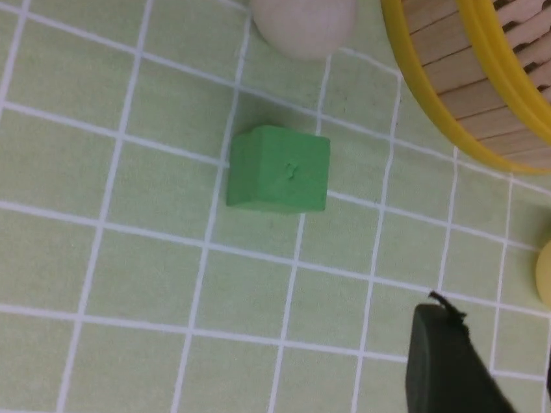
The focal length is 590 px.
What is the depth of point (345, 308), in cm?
31.2
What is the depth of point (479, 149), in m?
0.330
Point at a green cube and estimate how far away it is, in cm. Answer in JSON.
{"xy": [278, 176], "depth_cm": 25.6}
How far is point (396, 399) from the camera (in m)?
0.324
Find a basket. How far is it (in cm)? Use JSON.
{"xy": [538, 42], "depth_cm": 35.9}
